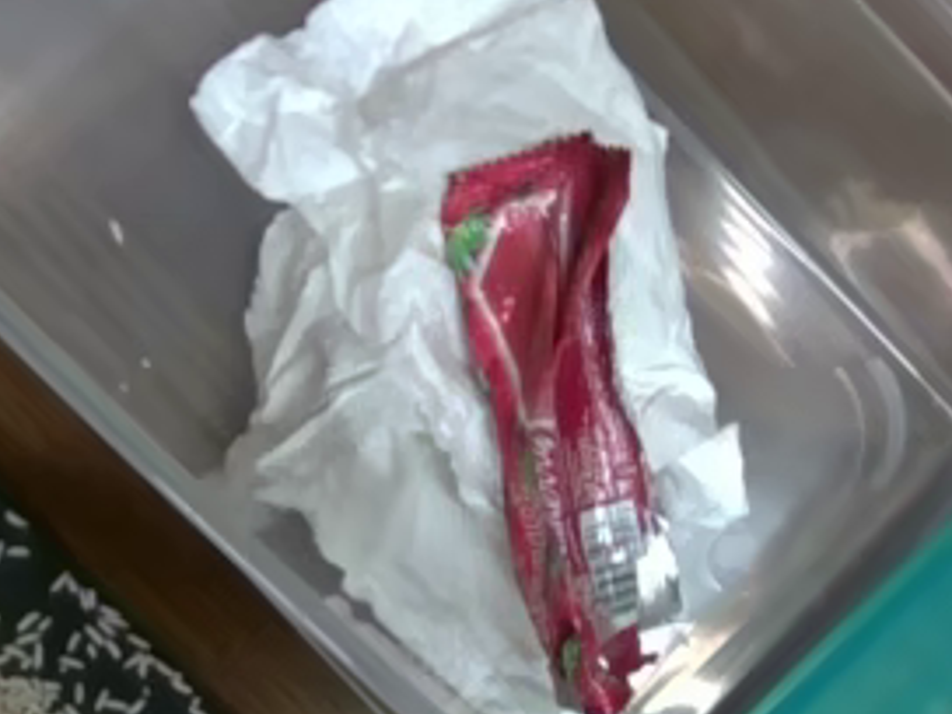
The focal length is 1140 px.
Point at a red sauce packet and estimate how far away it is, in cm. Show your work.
Pixel: (533, 204)
Opposite edges: (532, 152), (577, 706)
Apparent size = sqrt((577 - 532)^2 + (706 - 152)^2) = 556 px
Actual size ≈ 13.2 cm
Distance from the camera = focal length * actual size / apparent size = 1140 * 13.2 / 556 = 27.1 cm
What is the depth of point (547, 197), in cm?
27.3
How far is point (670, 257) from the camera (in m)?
0.295
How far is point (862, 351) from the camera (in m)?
0.337
